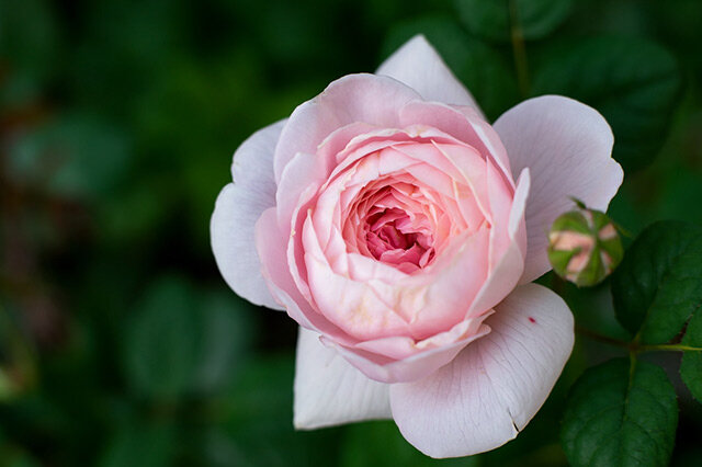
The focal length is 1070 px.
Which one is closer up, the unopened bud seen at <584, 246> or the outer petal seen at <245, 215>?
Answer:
Between the unopened bud seen at <584, 246> and the outer petal seen at <245, 215>, the one that comes first in depth is the unopened bud.
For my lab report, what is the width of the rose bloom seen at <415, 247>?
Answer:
The width of the rose bloom seen at <415, 247> is 8.6 cm.
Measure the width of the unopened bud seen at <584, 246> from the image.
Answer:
The width of the unopened bud seen at <584, 246> is 1.7 cm.
